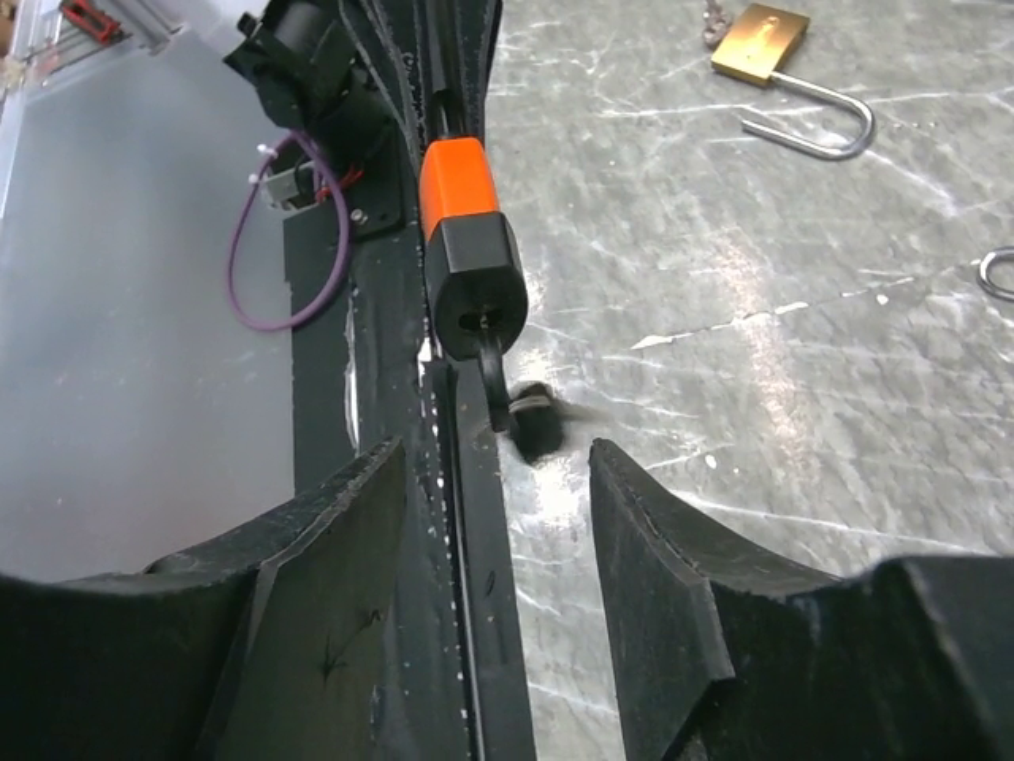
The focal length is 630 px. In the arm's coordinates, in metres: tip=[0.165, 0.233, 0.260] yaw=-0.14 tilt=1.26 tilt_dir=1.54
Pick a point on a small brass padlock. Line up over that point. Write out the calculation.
Small brass padlock: pixel (766, 35)
Spot straight below the gripper: (640, 551)
Gap right in the image ≈ 0.115 m
Gap up in the image ≈ 0.351 m
Image right, in the arm's axes = (cos(yaw), sin(yaw)) = (cos(-0.14), sin(-0.14)) = (0.990, -0.140)
Image up, in the arm's axes = (-sin(yaw), cos(yaw)) = (0.140, 0.990)
Move = gap right · image right + gap up · image up = 0.115 · (0.990, -0.140) + 0.351 · (0.140, 0.990) = (0.163, 0.331) m
New position = tip + move = (0.165, 0.233) + (0.163, 0.331) = (0.328, 0.564) m
Length of the move = √(0.163² + 0.331²) = 0.369 m
Lined up to begin with (within 0.02 m)? 0.369 ≥ 0.02, so no
